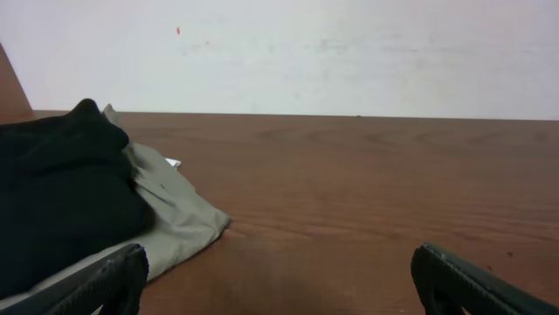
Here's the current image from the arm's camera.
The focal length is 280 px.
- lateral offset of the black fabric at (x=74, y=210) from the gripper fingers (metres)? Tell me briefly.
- Best guess: 0.176 m left.
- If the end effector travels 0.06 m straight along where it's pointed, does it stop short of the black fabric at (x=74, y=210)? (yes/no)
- yes
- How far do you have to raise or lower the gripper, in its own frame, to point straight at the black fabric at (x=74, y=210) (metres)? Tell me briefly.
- Go 0.074 m down.
